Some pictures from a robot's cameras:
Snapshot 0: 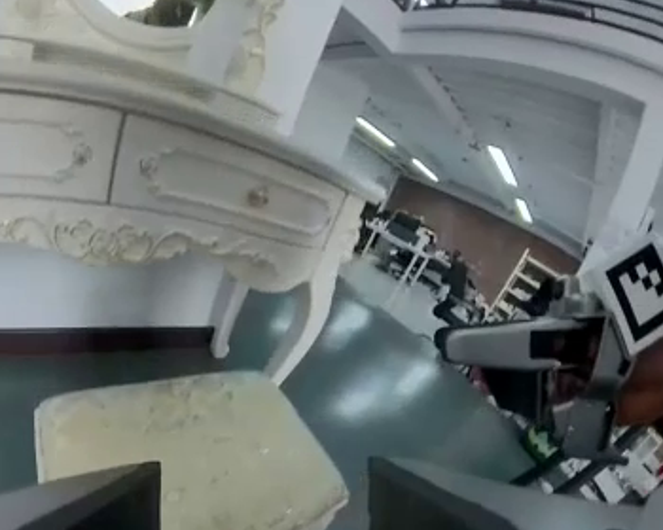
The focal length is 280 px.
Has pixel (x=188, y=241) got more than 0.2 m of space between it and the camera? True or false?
true
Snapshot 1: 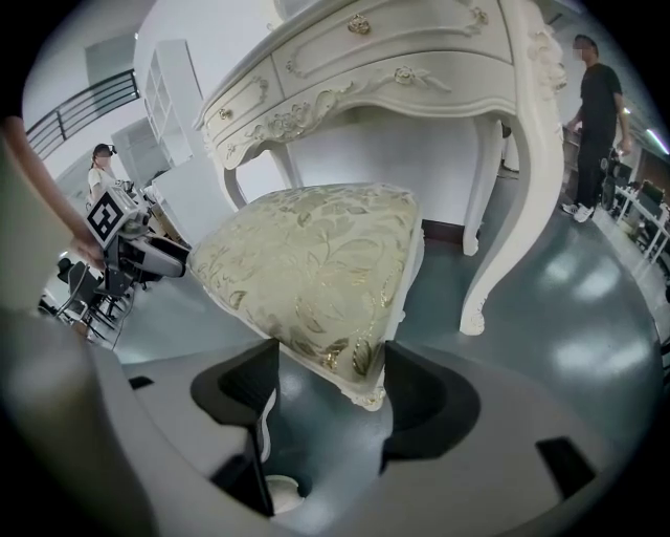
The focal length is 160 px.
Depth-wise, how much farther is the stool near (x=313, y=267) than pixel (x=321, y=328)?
approximately 0.02 m
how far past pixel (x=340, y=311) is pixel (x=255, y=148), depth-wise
approximately 0.29 m
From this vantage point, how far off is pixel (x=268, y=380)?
approximately 0.07 m
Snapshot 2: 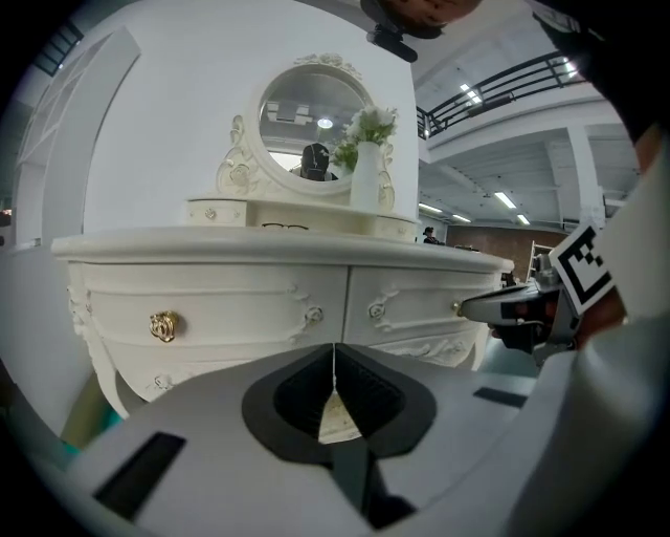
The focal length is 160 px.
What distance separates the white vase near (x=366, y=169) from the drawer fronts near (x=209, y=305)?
approximately 0.53 m
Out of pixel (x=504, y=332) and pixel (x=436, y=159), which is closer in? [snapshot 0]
pixel (x=504, y=332)
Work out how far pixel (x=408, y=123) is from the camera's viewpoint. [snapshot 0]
approximately 4.66 m
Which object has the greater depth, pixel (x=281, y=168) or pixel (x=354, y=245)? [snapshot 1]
pixel (x=281, y=168)
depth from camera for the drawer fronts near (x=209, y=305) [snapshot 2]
approximately 0.13 m
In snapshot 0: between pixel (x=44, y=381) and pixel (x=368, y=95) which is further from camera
pixel (x=368, y=95)
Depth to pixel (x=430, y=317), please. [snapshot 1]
approximately 0.47 m
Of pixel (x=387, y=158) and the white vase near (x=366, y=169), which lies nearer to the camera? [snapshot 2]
the white vase near (x=366, y=169)
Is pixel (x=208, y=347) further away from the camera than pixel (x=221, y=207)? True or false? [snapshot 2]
false
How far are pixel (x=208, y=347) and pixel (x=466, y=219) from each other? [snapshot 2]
approximately 6.71 m
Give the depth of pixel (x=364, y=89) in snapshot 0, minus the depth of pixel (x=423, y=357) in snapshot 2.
3.77 m
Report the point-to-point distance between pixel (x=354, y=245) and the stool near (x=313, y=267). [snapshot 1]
approximately 0.03 m
